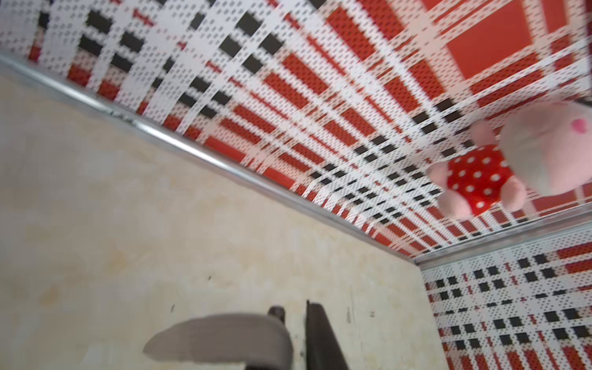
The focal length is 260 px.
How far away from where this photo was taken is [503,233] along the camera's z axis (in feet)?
2.234

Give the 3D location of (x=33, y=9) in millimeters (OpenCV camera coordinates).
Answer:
(-246, -155, 238)

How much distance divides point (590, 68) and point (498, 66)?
0.363 ft

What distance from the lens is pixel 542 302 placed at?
0.613 m

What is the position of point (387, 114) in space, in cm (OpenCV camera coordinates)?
(13.0, -9.5, 37.2)

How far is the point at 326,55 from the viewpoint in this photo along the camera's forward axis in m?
0.293

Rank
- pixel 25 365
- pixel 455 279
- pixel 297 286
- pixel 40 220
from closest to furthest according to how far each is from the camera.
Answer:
pixel 25 365, pixel 40 220, pixel 297 286, pixel 455 279

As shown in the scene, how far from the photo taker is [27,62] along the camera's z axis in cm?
26.3

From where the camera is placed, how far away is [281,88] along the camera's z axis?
33.0 cm

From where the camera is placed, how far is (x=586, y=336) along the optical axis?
0.554 meters

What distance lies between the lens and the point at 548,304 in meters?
0.606

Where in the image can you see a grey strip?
(213, 340)

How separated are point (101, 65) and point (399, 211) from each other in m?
0.588

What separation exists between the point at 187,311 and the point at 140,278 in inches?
2.25

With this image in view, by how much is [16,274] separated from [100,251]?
0.053m

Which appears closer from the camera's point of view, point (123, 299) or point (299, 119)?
point (123, 299)

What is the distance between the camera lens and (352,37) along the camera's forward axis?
0.276m

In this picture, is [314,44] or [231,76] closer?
[314,44]
